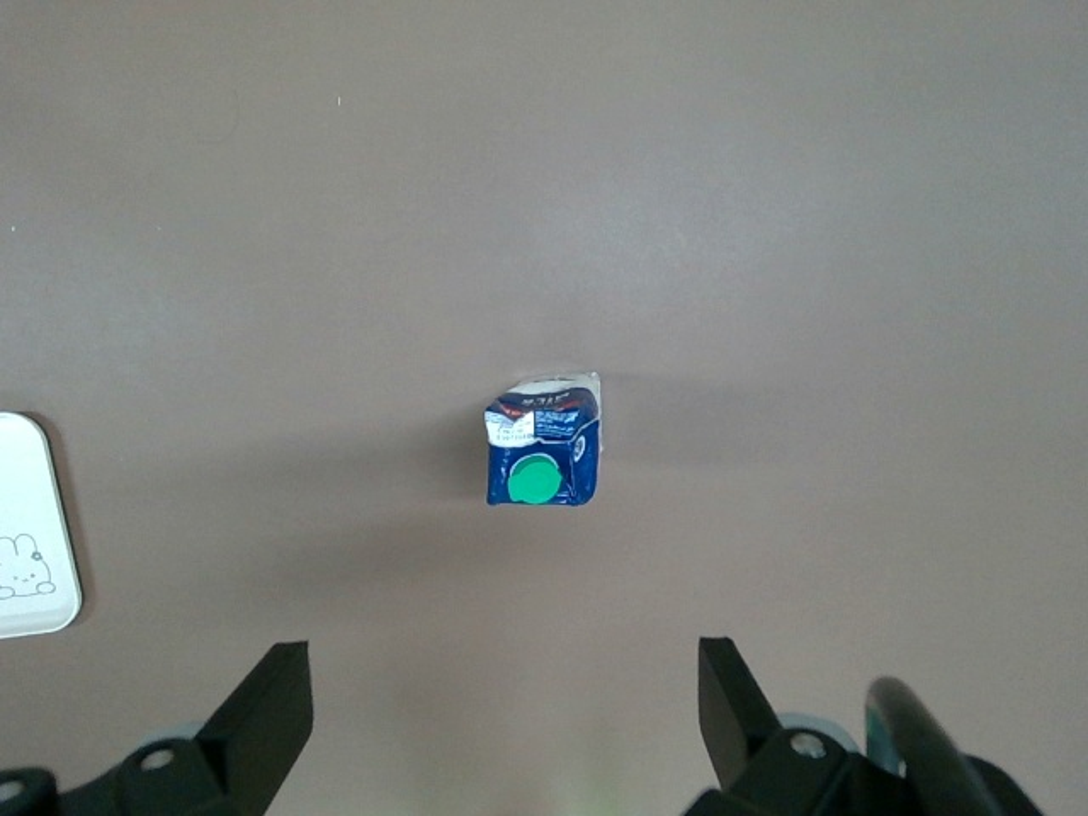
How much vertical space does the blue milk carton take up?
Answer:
Approx. 20.5 cm
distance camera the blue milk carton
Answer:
Approx. 42.1 cm
